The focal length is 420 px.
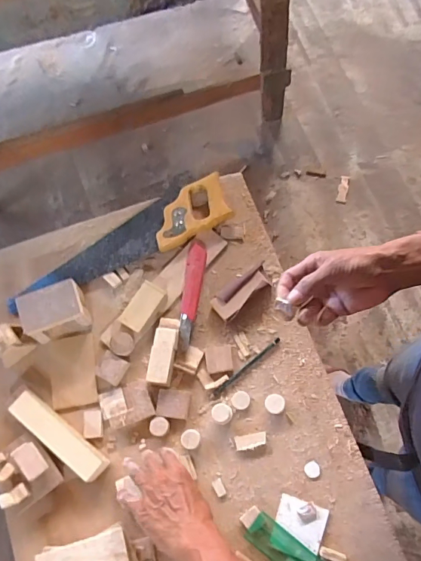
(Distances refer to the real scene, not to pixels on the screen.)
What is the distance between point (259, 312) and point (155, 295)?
6.81 inches

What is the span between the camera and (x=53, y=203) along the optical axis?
180.5 cm

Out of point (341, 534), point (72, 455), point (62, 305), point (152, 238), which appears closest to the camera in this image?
point (341, 534)

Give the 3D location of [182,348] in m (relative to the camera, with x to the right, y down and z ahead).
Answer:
(-0.042, 0.112, 0.676)

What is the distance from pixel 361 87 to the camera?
1755 mm

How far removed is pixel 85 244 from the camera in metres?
0.775

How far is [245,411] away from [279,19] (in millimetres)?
1257

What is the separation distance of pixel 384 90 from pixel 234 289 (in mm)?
1441

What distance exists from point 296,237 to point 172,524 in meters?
1.278

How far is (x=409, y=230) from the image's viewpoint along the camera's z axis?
152.9 cm

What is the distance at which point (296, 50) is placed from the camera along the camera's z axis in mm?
1846

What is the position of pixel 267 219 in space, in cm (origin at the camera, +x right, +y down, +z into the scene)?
(21.9, -21.9, 161.9)

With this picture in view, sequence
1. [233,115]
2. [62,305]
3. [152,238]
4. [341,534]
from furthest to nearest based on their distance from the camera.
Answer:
1. [233,115]
2. [152,238]
3. [62,305]
4. [341,534]

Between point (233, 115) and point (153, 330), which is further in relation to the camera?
point (233, 115)

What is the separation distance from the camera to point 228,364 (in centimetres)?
66.4

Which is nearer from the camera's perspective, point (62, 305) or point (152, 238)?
point (62, 305)

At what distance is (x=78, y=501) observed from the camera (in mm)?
633

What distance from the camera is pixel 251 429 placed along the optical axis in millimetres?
628

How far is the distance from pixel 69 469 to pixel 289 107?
5.240ft

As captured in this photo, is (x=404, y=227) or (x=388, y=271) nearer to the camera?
(x=388, y=271)

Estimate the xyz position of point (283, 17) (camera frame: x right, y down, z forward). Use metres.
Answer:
(0.231, -0.790, 1.394)

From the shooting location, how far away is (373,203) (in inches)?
62.30

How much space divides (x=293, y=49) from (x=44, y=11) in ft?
3.361
